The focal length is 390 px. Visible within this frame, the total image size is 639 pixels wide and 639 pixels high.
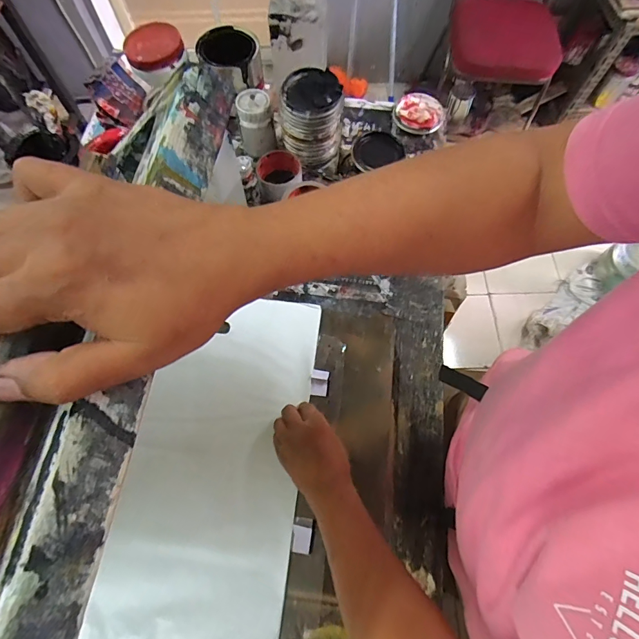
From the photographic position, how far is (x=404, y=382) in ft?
2.036

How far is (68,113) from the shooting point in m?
1.893

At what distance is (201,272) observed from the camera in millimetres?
199

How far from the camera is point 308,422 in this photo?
51.9 cm

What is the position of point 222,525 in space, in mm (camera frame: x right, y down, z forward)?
(-136, 289, 549)

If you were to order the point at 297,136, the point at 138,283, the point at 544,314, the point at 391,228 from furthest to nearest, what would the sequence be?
the point at 544,314 → the point at 297,136 → the point at 391,228 → the point at 138,283

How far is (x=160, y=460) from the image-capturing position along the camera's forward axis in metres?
0.580

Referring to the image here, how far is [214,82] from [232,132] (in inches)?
21.75

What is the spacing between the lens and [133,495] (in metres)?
0.553

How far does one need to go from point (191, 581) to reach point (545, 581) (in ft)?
1.537

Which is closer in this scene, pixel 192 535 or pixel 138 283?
pixel 138 283

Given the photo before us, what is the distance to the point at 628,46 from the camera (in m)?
1.612

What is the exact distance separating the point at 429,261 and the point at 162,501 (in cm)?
50.8

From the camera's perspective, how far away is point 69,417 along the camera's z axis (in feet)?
0.605

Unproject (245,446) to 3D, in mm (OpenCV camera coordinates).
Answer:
(-113, 195, 598)

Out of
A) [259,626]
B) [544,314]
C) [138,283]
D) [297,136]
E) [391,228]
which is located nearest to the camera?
[138,283]

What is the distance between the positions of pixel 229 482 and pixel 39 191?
0.487m

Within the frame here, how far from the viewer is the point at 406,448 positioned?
58.0 cm

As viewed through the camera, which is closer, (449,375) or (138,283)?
(138,283)

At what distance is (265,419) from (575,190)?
49.8cm

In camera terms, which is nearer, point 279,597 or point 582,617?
point 582,617

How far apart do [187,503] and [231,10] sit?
7.522 feet

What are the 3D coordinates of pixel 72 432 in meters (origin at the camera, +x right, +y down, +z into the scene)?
(-0.116, 0.053, 0.183)
